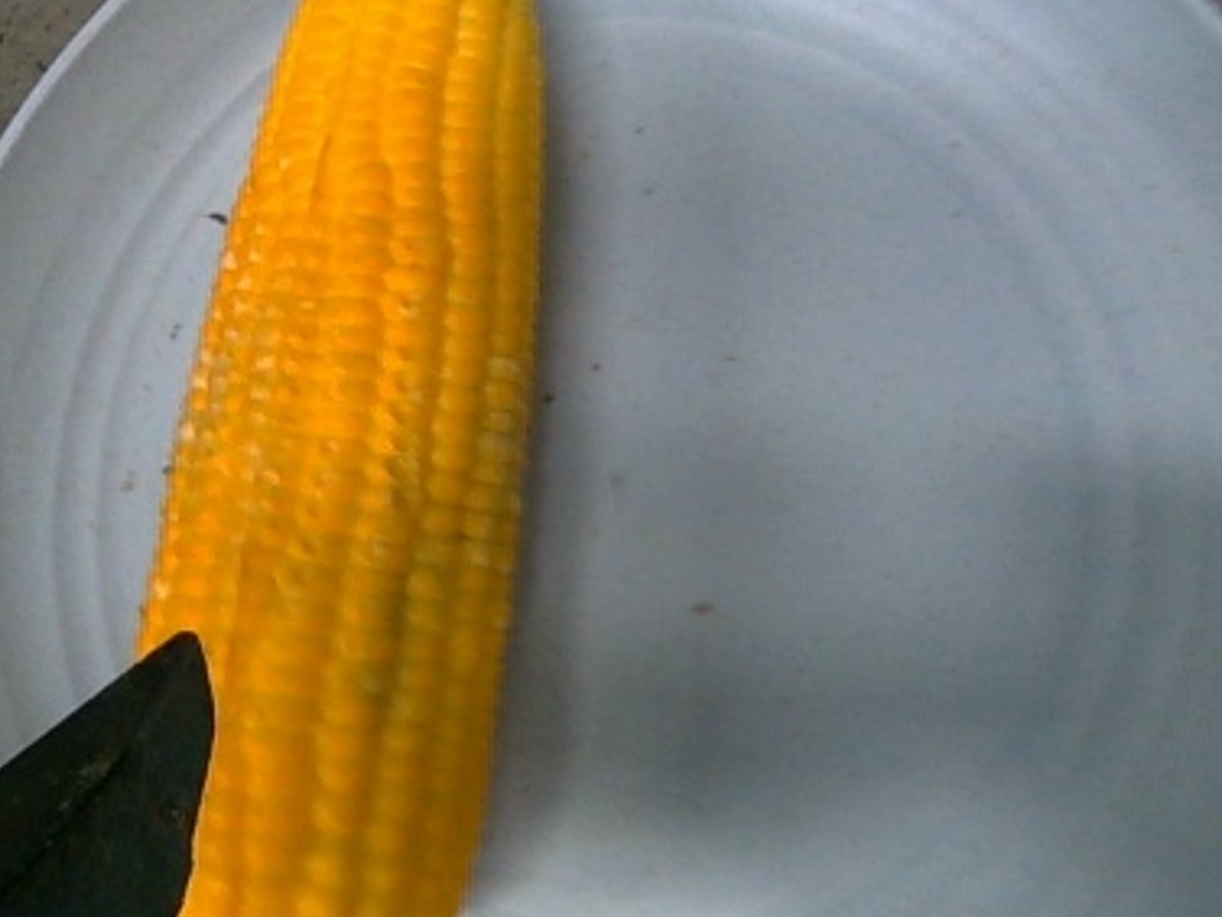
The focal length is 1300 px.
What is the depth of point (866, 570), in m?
0.199
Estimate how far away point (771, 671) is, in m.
0.198
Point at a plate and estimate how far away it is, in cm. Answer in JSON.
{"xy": [979, 411], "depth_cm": 20.1}
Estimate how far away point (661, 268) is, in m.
0.213
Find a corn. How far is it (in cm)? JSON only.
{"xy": [349, 450], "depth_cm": 17.3}
